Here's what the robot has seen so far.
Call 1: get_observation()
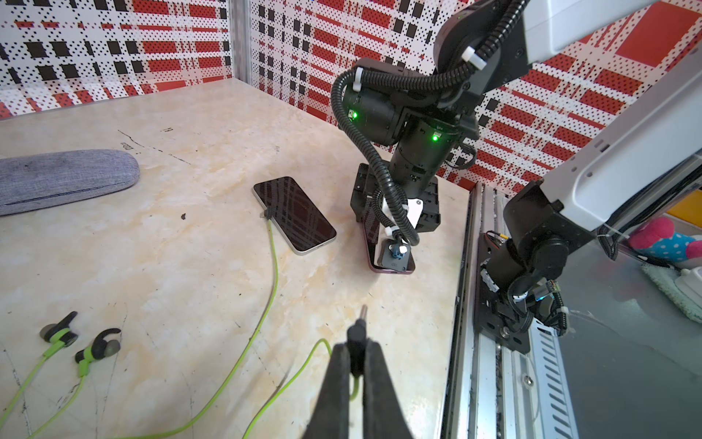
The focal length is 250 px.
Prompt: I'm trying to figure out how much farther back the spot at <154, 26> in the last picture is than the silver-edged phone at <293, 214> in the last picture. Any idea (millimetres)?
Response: 148 millimeters

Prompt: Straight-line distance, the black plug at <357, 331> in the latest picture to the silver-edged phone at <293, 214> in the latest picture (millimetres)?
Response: 303 millimeters

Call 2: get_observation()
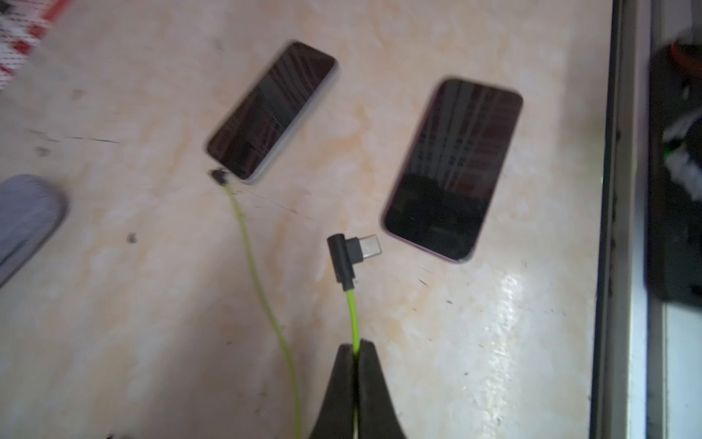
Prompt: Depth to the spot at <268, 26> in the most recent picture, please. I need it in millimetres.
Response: 291 millimeters

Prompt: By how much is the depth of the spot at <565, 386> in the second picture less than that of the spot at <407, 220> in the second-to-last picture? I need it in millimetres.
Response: 92 millimeters

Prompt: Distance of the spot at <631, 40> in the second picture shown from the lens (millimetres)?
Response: 209 millimeters

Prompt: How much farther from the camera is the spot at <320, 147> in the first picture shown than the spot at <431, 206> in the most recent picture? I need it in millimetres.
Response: 361 millimeters

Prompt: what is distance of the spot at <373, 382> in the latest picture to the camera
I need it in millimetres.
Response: 73 millimeters

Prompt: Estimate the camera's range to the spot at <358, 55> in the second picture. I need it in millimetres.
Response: 256 millimeters

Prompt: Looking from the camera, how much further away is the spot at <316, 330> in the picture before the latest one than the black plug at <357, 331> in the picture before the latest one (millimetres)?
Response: 180 millimeters

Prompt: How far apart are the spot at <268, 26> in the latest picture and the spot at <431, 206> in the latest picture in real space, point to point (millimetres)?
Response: 278 millimeters

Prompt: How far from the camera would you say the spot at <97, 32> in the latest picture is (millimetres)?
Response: 341 millimeters

